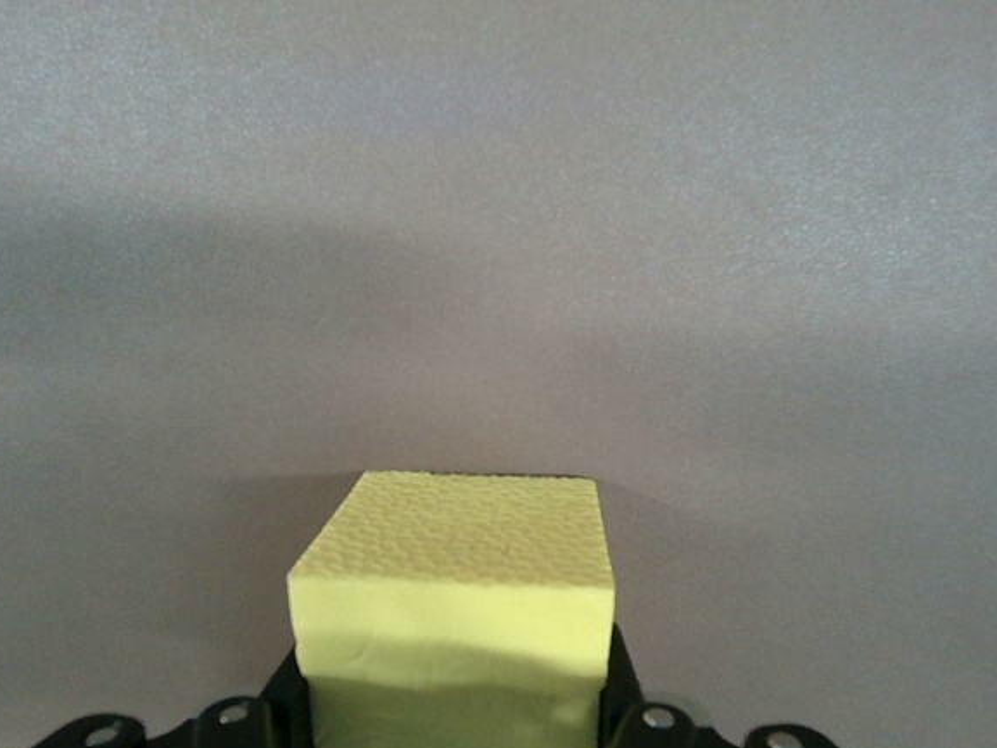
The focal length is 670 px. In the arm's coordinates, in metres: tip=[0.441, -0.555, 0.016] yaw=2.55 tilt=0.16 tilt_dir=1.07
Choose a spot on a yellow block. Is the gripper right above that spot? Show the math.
Yellow block: pixel (457, 650)
Spot straight below the gripper: (464, 675)
Gap right in the image ~ 0.001 m
Gap up in the image ~ 0.029 m
Image right, in the arm's axes = (cos(yaw), sin(yaw)) = (cos(2.55), sin(2.55)) = (-0.830, 0.558)
Image up, in the arm's axes = (-sin(yaw), cos(yaw)) = (-0.558, -0.830)
Move = gap right * image right + gap up * image up = 0.001 * (-0.830, 0.558) + 0.029 * (-0.558, -0.830) = (-0.017, -0.024) m
Goal = tip + move = (0.441, -0.555) + (-0.017, -0.024) = (0.424, -0.579) m
Length of the move = sqrt((-0.017)**2 + (-0.024)**2) = 0.029 m
Lined up (within 0.02 m)? 0.029 >= 0.02, so no
